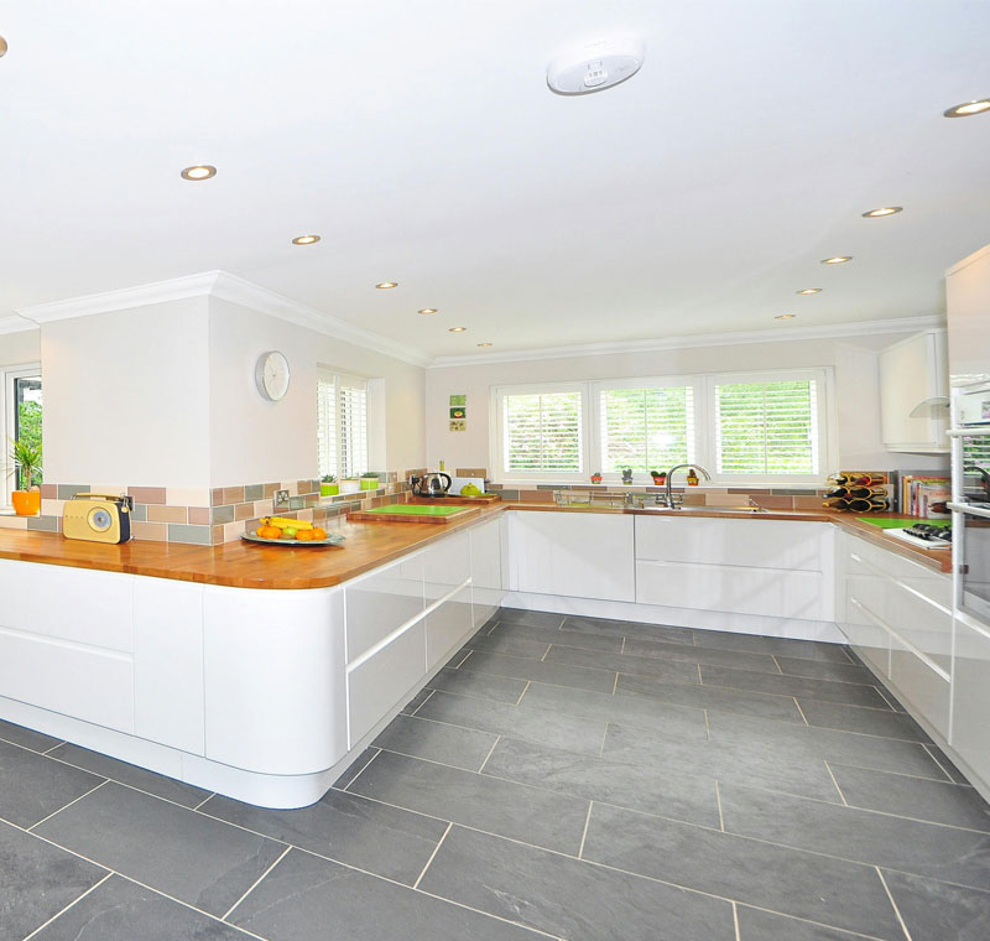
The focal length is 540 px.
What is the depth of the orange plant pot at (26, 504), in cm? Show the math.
Edges: (11, 503), (40, 503)
Physical size ≈ 17.6 cm
Size in pixels = 40 - 11 = 29 px
Distance = focal length × physical size / size in pixels = 540 × 17.6 / 29 = 327.7 cm
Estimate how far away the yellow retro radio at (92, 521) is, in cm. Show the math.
Edges: (61, 518), (131, 518)
Physical size ≈ 34.7 cm
Size in pixels = 131 - 61 = 70 px
Distance = focal length × physical size / size in pixels = 540 × 34.7 / 70 = 267.7 cm
